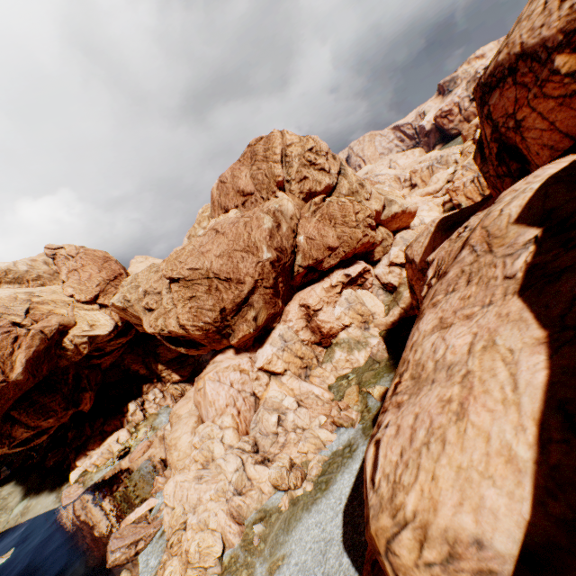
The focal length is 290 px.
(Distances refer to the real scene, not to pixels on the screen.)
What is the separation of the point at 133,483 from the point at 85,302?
30.8 meters

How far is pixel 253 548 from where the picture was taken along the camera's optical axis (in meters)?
22.0

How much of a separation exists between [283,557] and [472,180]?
5371 cm

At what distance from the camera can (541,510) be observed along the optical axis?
14.8 ft

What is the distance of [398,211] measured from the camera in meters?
46.6

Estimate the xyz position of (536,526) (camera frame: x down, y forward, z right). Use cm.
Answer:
(373, 451, 390)

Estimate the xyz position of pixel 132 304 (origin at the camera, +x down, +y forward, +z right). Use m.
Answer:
(2.54, 43.88, -23.65)

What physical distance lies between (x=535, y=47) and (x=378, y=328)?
35.8 meters

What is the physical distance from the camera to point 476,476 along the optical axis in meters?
5.44

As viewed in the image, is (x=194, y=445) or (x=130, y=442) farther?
(x=130, y=442)

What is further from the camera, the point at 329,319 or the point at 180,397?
the point at 180,397

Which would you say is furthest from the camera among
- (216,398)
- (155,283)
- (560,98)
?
(155,283)

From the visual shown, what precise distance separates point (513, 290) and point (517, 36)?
1166 cm

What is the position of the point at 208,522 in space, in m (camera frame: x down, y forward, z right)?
(19.37, 23.80, -6.58)

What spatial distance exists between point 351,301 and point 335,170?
21.1 metres

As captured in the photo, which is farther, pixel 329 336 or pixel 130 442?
pixel 130 442

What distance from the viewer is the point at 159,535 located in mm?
28531

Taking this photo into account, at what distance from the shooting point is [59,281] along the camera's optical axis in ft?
192

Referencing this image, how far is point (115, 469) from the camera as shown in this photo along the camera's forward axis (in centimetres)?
4931

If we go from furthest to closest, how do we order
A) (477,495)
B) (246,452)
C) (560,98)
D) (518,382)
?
1. (246,452)
2. (560,98)
3. (518,382)
4. (477,495)

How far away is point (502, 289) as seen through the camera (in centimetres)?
754

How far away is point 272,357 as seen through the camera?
37438mm

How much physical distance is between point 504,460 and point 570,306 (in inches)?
130
